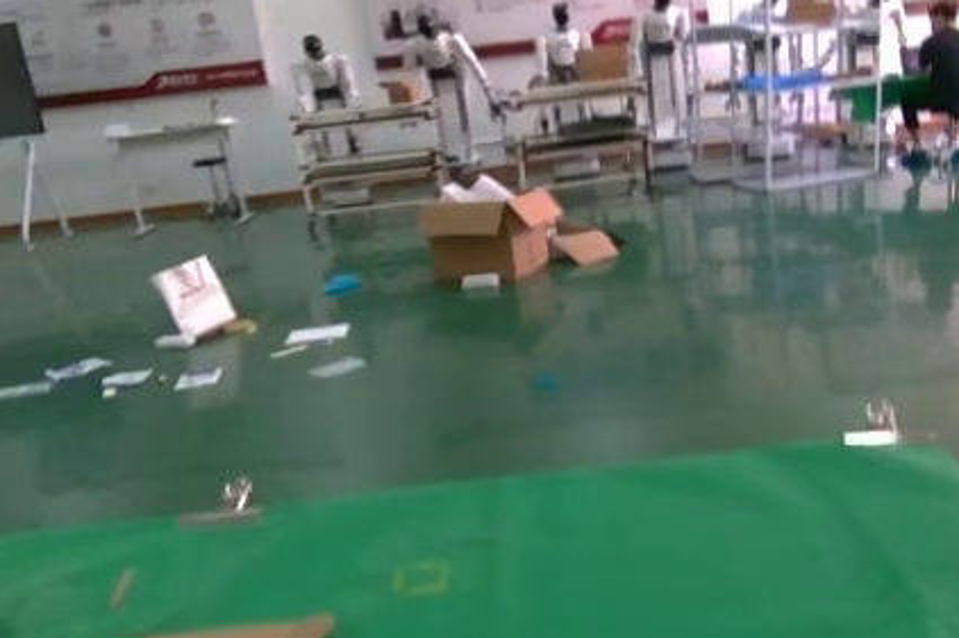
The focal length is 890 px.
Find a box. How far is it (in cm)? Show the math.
Pixel: (476, 239)
Edges: (430, 245), (548, 233)
Apparent size = √((548 − 430)² + (245 − 233)²) = 119 px
Actual size ≈ 60.6 cm
Distance from the camera = focal length × actual size ÷ apparent size = 890 × 60.6 ÷ 119 = 453.2 cm
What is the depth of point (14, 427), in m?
3.269
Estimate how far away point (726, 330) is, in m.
3.746
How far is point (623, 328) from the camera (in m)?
3.852
